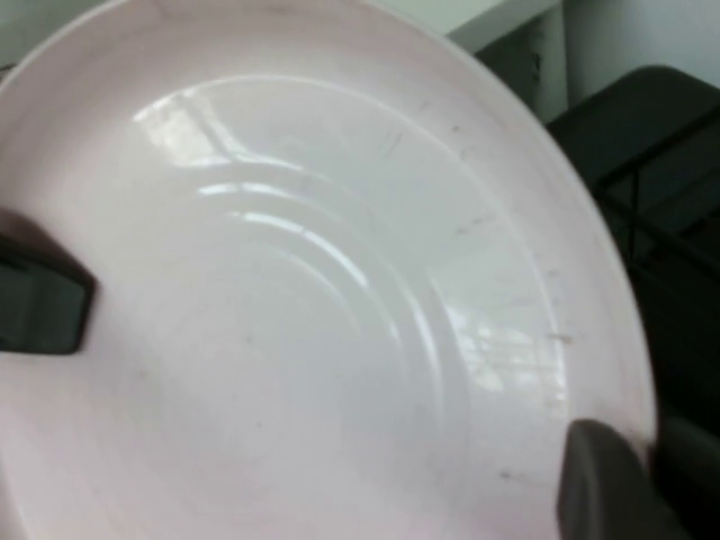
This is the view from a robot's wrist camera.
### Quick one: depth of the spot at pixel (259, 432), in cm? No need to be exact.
17 centimeters

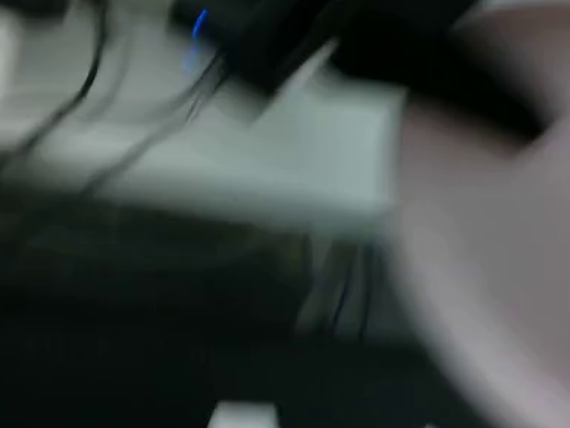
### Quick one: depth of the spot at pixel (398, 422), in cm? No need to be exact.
70 centimeters

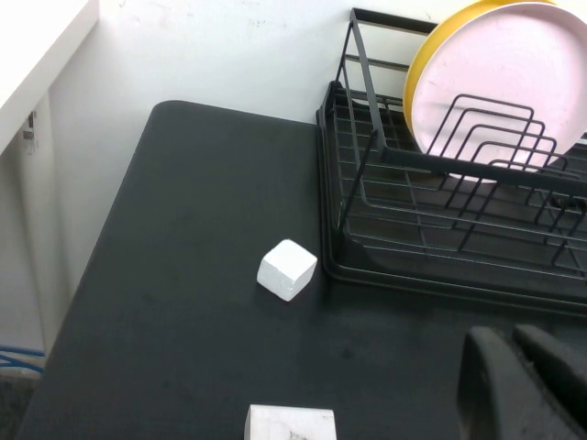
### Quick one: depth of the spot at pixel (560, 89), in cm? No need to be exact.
61 centimeters

